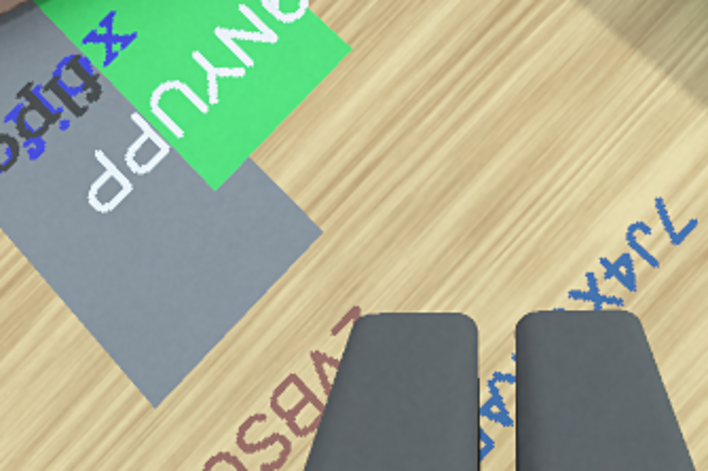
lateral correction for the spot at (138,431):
Left.
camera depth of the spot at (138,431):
6 inches.
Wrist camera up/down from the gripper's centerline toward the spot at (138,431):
Down.
